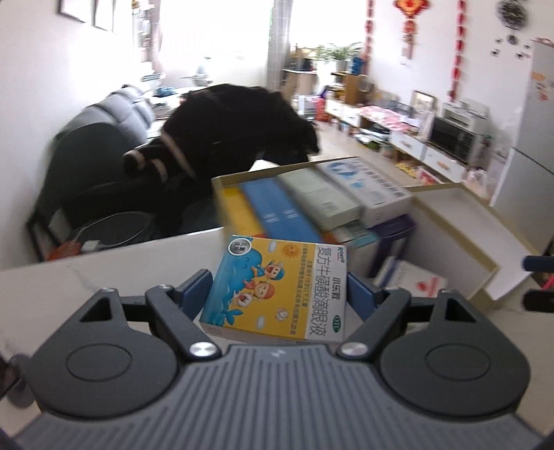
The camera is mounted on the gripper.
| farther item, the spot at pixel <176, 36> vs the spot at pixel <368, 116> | the spot at pixel <176, 36> |
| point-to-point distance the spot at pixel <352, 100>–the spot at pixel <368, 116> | 50 centimetres |
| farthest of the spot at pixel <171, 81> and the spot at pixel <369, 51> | the spot at pixel <171, 81> |
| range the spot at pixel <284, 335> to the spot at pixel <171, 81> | 460 centimetres |
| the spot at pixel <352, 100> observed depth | 301 centimetres |
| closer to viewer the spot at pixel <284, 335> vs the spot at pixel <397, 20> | the spot at pixel <284, 335> |
